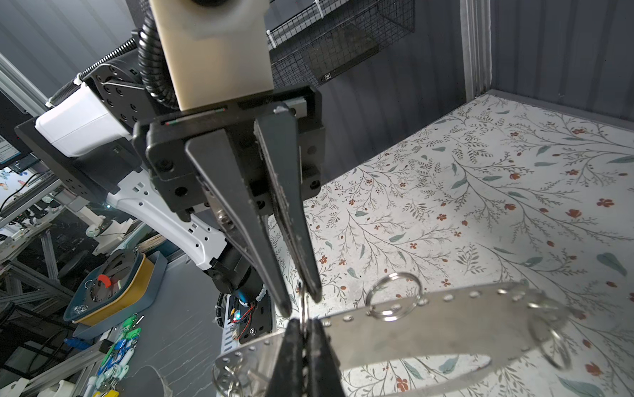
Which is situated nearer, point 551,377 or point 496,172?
point 551,377

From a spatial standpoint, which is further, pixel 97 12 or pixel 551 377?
pixel 97 12

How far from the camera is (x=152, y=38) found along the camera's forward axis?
112mm

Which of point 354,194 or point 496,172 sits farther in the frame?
point 354,194

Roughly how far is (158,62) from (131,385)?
676 mm

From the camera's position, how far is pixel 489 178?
48.9cm

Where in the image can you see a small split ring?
(302, 309)

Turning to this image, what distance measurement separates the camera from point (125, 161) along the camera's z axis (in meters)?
0.38

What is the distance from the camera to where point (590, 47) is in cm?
47.5

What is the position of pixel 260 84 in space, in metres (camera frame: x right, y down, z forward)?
(-0.031, -0.058, 0.129)

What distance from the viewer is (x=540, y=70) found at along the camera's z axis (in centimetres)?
57.6

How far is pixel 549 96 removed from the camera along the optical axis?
1.920ft

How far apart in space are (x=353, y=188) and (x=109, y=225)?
120.0 cm

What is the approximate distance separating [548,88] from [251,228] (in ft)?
2.58

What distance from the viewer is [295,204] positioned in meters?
0.10

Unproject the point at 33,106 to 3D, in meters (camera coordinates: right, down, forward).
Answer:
(-0.642, -0.196, 0.508)

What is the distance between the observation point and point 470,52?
685 millimetres

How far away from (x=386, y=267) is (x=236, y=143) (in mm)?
398
